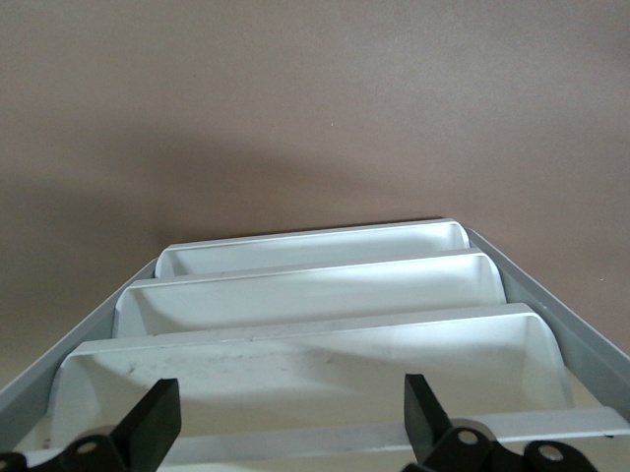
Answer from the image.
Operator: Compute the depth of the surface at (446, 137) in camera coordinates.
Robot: That's 0.311 metres.
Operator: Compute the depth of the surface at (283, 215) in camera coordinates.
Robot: That's 0.334 metres.
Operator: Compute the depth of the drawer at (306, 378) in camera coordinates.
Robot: That's 0.206 metres.
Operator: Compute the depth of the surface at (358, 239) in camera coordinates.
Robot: That's 0.324 metres.
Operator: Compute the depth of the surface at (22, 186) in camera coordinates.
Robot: That's 0.325 metres.
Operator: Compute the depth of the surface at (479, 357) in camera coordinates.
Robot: That's 0.201 metres.
